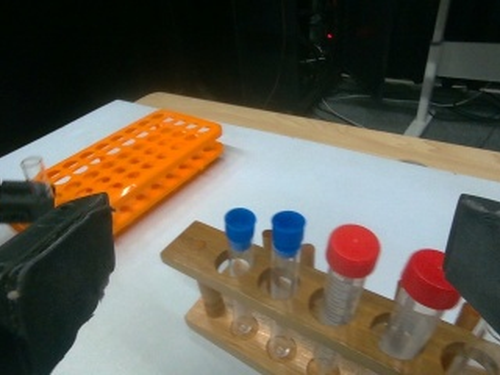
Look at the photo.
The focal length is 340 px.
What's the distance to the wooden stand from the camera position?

Roughly 20.5 centimeters from the viewpoint.

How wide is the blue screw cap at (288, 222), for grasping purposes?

Close to 1.4 centimeters.

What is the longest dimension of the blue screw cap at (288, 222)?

Probably 2.2 centimeters.

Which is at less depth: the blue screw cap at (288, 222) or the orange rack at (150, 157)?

The blue screw cap is closest.

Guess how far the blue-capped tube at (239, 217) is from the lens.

The depth is 17.5 centimeters.

